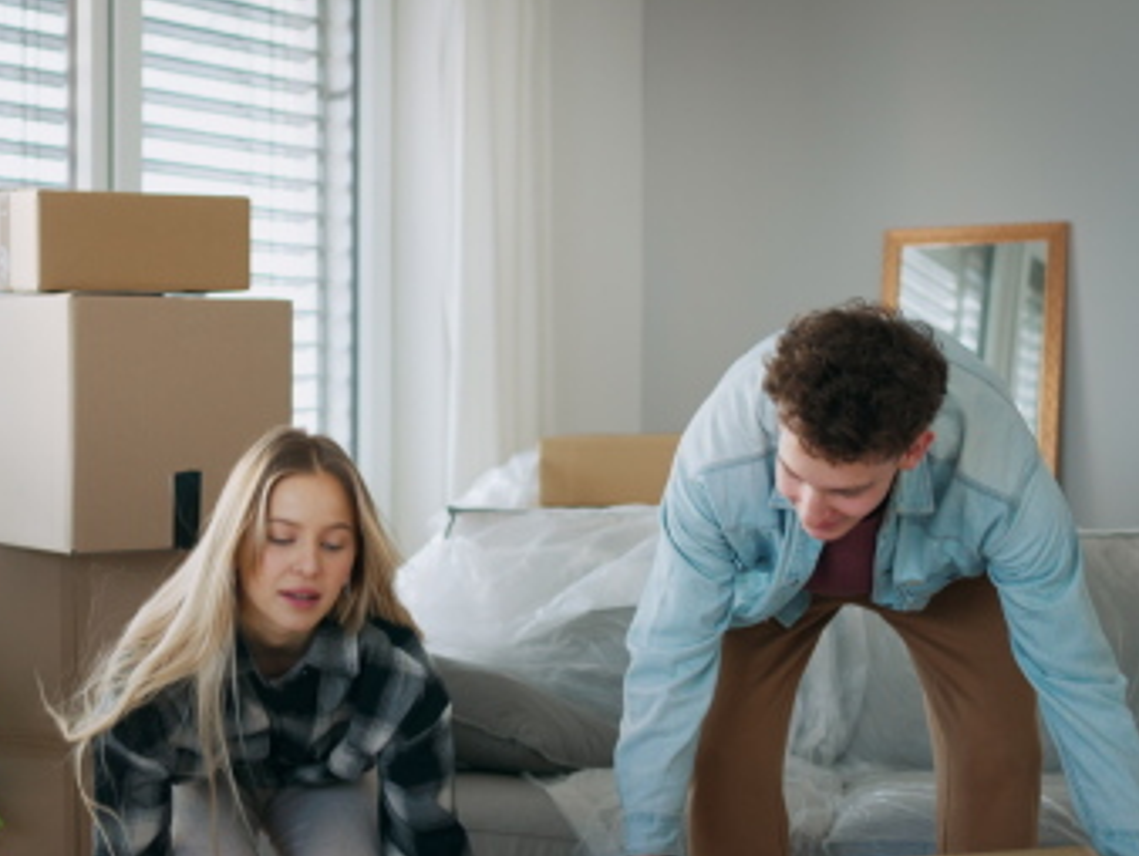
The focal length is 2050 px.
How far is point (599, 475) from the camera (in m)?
4.023
